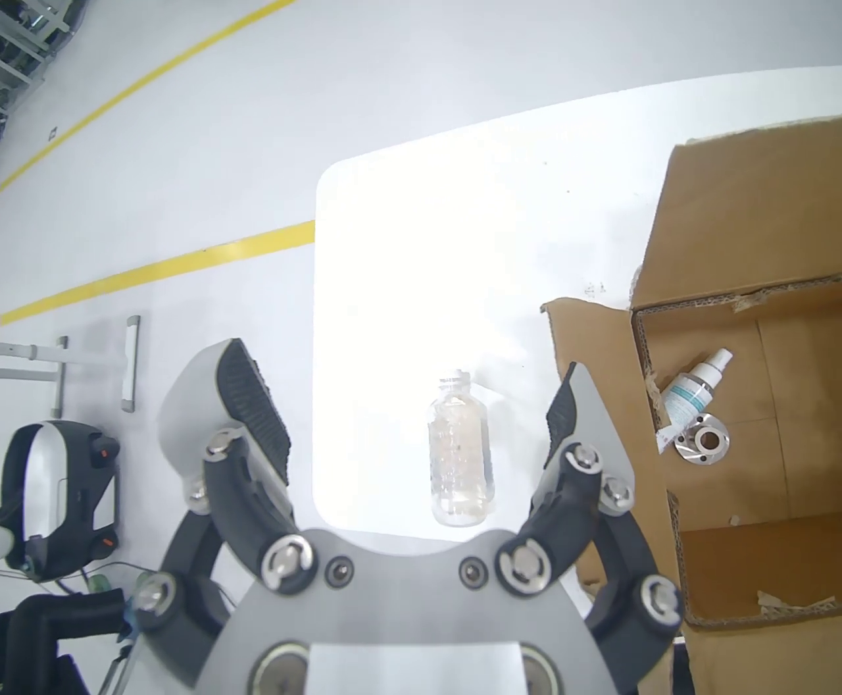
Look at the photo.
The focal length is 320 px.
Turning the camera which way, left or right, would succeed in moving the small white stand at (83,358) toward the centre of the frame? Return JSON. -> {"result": "left"}
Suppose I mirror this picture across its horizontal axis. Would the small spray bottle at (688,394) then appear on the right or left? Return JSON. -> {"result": "right"}
